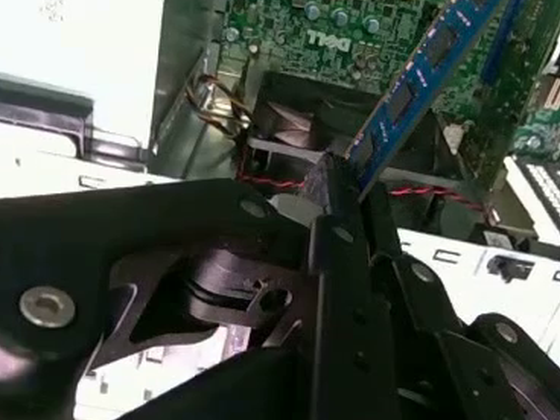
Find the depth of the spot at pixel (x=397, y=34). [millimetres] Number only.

359

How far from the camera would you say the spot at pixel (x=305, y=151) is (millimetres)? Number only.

245

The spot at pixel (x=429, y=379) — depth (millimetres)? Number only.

95

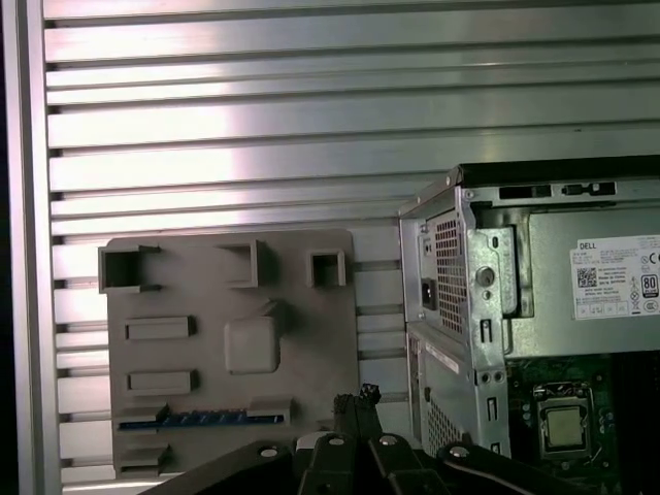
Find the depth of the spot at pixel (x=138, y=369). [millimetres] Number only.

355

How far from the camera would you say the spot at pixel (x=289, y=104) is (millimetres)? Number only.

373

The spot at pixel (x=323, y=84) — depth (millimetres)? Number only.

374

